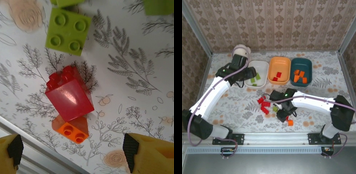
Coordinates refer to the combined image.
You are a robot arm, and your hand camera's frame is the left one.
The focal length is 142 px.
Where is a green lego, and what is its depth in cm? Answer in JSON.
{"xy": [67, 32], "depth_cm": 11.2}
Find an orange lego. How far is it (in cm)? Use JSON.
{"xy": [72, 131], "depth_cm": 14.8}
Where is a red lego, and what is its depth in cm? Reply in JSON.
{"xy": [69, 95], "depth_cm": 12.5}
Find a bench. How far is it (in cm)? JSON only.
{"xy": [143, 83], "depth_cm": 15.5}
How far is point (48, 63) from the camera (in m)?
0.145
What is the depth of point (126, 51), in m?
0.139
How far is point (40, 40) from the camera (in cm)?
13.4
